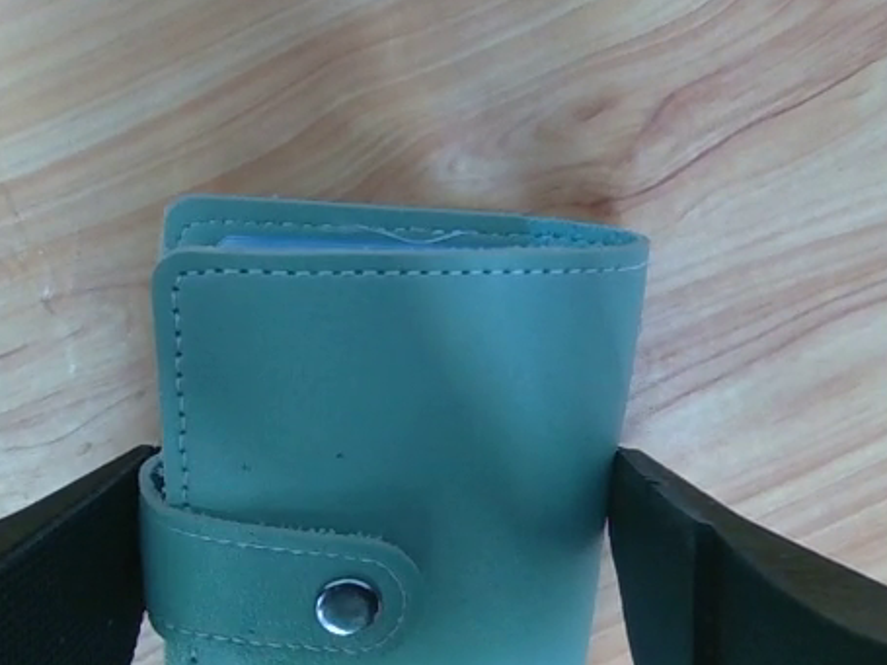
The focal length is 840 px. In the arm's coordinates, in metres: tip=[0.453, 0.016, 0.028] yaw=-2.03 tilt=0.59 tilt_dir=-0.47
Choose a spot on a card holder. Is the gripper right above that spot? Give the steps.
Card holder: pixel (396, 344)
Where the gripper would land: (387, 469)
Offset right in the picture ~ 0.001 m
Offset up in the picture ~ 0.031 m
Picture right, in the arm's axes = (cos(yaw), sin(yaw)) = (cos(-2.03), sin(-2.03)) = (-0.443, -0.896)
Picture up, in the arm's axes = (-sin(yaw), cos(yaw)) = (0.896, -0.443)
Move = offset right * picture right + offset up * picture up = 0.001 * (-0.443, -0.896) + 0.031 * (0.896, -0.443) = (0.027, -0.015) m
New position = tip + move = (0.453, 0.016) + (0.027, -0.015) = (0.480, 0.001) m
Length of the move = sqrt(0.027**2 + (-0.015)**2) = 0.031 m
Lined up (within 0.02 m)? 0.031 >= 0.02, so no
